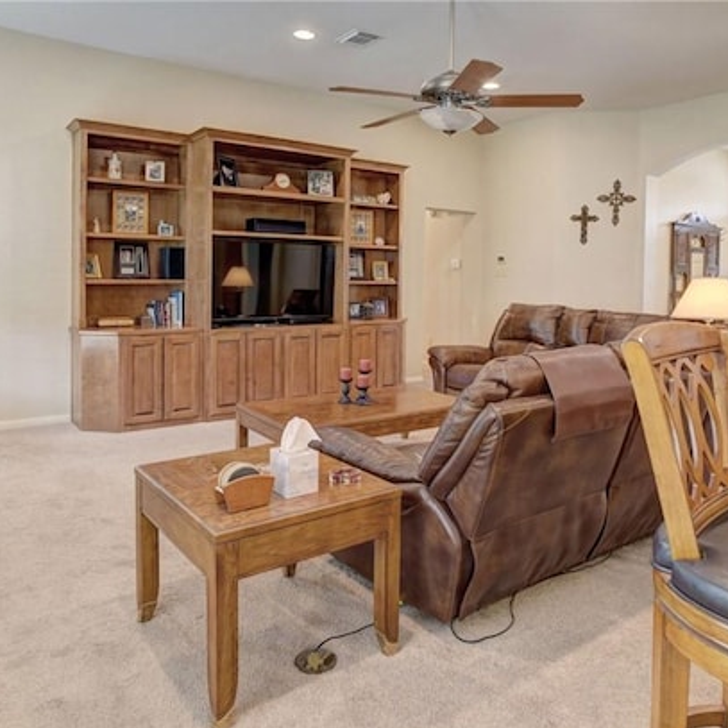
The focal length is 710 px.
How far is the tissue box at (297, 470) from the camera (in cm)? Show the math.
Opposite edges: (292, 450), (292, 498)
Real size ≈ 14.3 cm
Size in the image = 498 − 450 = 48 px
Depth = focal length × real size ÷ size in the image = 710 × 14.3 ÷ 48 = 211.5 cm
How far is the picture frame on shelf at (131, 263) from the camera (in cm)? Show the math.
Opposite edges: (114, 260), (149, 260)
Real size ≈ 28.9 cm
Size in the image = 149 − 114 = 35 px
Depth = focal length × real size ÷ size in the image = 710 × 28.9 ÷ 35 = 586.3 cm
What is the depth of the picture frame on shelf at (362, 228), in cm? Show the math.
Opposite edges: (362, 209), (362, 244)
Real size ≈ 34.9 cm
Size in the image = 244 − 209 = 35 px
Depth = focal length × real size ÷ size in the image = 710 × 34.9 ÷ 35 = 708.0 cm
